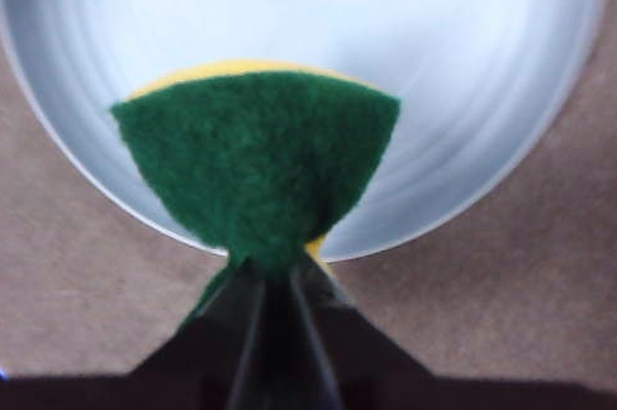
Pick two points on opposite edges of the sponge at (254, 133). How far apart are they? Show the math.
Physical size ~ 4.8 cm
Edges: (174, 217), (314, 72)
Apparent size = sqrt((314 - 174)**2 + (217 - 72)**2) = 202 px
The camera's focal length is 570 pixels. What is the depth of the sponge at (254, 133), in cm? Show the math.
Depth = focal length * physical size / apparent size = 570 * 4.8 / 202 = 13.5 cm
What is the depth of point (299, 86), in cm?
13.2
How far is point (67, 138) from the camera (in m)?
0.243
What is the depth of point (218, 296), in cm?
10.5
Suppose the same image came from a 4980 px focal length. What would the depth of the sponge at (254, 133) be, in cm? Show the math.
Depth = focal length * physical size / apparent size = 4980 * 4.8 / 202 = 118.3 cm
